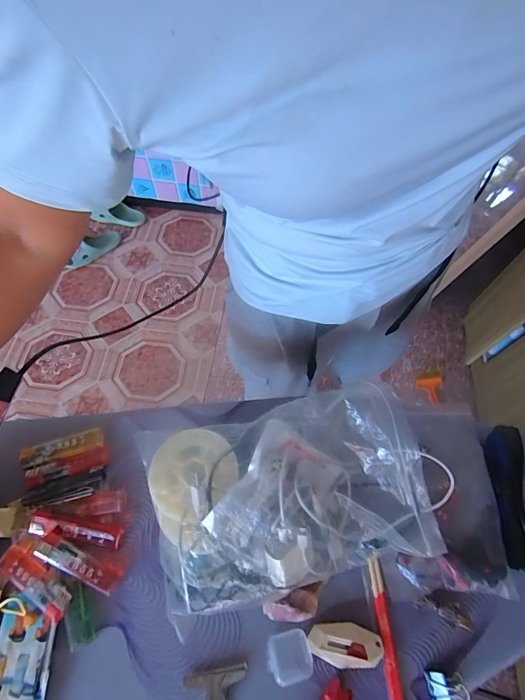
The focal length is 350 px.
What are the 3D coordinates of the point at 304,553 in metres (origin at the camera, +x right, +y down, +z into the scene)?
(0.036, 0.177, 0.306)

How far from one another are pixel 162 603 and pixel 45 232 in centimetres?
34.8

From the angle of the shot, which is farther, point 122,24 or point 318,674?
point 318,674

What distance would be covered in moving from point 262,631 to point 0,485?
12.11 inches

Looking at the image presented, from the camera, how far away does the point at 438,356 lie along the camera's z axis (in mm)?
1245

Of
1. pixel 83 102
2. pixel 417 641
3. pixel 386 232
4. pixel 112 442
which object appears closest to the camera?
pixel 83 102

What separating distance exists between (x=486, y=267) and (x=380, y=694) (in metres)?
1.388

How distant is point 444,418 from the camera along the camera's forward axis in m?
0.412

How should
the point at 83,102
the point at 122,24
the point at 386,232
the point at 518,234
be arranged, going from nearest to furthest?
the point at 122,24 → the point at 83,102 → the point at 386,232 → the point at 518,234

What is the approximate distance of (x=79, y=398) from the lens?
3.861 ft

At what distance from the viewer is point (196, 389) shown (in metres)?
1.181

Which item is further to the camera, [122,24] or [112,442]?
[112,442]

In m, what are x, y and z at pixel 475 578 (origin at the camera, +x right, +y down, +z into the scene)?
(0.198, 0.212, 0.328)

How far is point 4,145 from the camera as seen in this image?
0.191m

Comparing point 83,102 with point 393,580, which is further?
point 393,580

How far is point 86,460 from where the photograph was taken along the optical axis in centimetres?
38.1

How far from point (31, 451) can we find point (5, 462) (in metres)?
0.042

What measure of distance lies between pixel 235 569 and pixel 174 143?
1.045 feet

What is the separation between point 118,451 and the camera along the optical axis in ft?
1.300

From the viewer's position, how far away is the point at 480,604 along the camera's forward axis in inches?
13.18

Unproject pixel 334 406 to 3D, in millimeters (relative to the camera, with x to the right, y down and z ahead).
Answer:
(65, 51, 320)

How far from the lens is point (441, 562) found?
0.333 m
